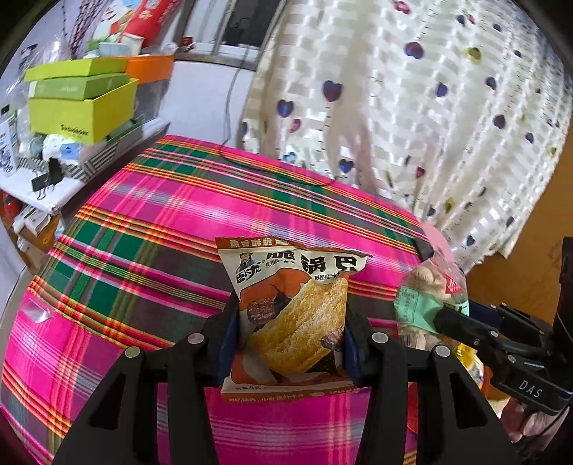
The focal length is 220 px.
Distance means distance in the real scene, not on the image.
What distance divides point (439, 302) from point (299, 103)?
550mm

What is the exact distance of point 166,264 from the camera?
0.233 meters

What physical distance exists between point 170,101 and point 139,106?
134 millimetres

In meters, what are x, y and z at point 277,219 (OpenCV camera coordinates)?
(-0.012, -0.034, 0.363)

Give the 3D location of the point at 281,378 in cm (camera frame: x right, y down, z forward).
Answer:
(-0.2, 6.0, 8.2)

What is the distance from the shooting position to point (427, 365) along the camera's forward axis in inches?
2.31

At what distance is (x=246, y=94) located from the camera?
0.522 m

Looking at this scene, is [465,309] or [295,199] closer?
[465,309]

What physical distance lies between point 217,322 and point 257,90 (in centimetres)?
59.3

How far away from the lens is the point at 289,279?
94 mm

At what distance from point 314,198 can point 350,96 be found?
303mm

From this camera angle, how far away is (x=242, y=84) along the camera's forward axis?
506 mm

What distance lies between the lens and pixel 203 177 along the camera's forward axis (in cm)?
37.8

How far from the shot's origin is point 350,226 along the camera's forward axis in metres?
0.426

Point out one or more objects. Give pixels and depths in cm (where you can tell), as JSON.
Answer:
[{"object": "peanut bag", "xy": [423, 297]}, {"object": "plaid tablecloth", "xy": [150, 258], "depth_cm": 23.0}]

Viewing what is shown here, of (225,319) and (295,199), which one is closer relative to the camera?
(225,319)

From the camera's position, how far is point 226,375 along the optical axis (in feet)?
0.230

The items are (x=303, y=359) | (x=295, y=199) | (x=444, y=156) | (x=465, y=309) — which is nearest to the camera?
(x=303, y=359)
